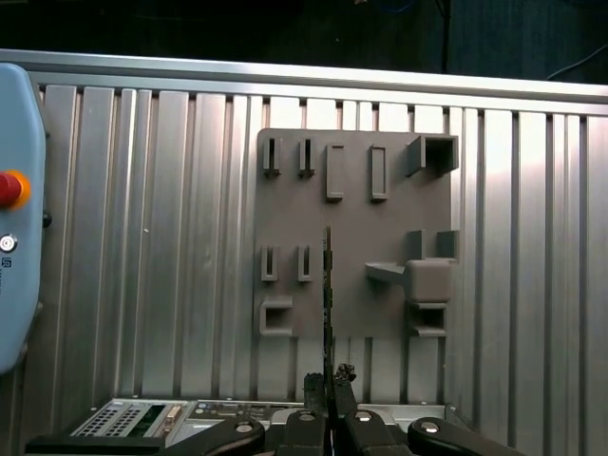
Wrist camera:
**Please identify which of pixel 111,423 and pixel 294,295 is nearest the camera.**
Pixel 111,423

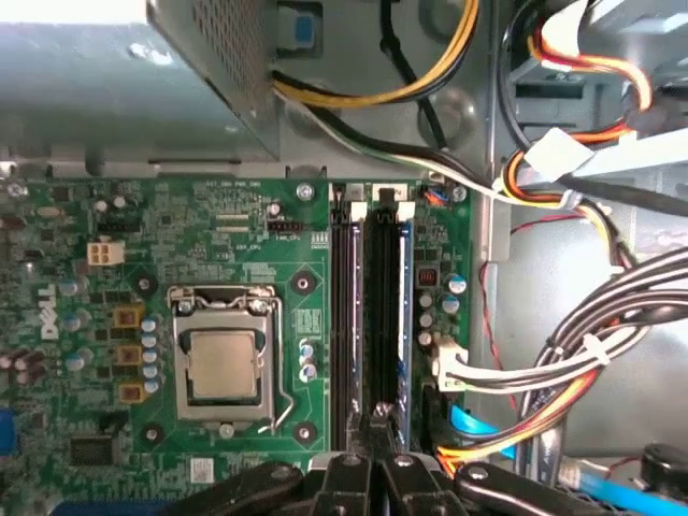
**Please identify which of pixel 561,233 and pixel 203,16 is nearest the camera.**
Pixel 203,16

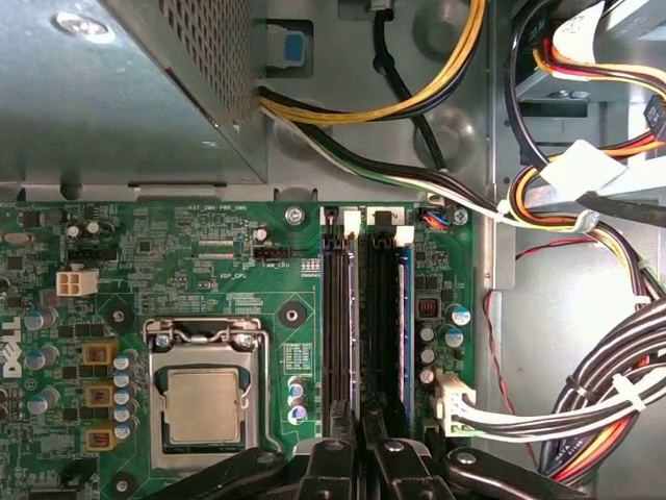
**Please identify which of pixel 626,385 and pixel 184,446 is nearest the camera.**
Pixel 626,385

